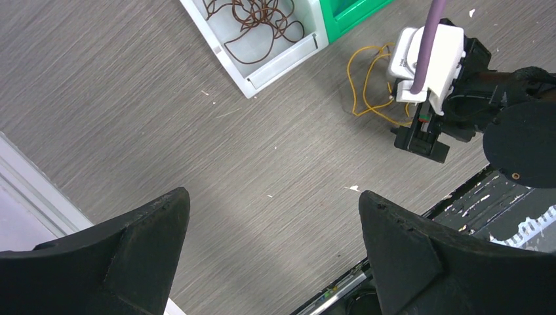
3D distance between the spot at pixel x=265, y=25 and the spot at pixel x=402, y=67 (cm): 20.1
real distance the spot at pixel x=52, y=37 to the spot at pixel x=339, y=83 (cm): 37.6
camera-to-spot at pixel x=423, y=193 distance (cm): 41.4
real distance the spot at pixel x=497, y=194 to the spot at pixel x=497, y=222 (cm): 4.3
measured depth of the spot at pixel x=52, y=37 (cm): 35.7
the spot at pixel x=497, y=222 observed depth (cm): 42.2
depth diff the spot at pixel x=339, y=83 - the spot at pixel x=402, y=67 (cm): 15.5
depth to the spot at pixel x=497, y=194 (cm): 41.7
